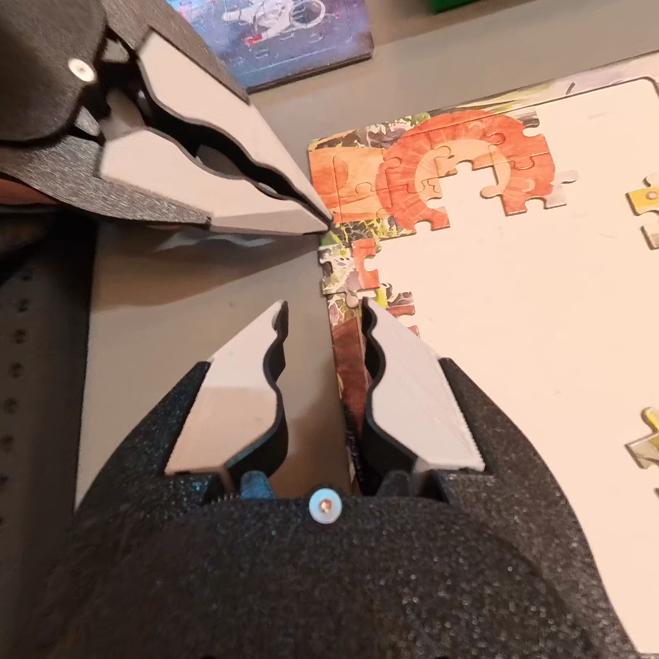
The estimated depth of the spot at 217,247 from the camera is 0.19 m.
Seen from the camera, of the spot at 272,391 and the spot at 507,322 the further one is the spot at 507,322.
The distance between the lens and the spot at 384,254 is 0.17 m.
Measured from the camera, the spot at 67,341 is 0.18 m away.
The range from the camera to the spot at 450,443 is 0.07 m.
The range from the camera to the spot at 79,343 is 0.19 m.
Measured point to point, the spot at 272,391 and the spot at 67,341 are 0.19 m apart.
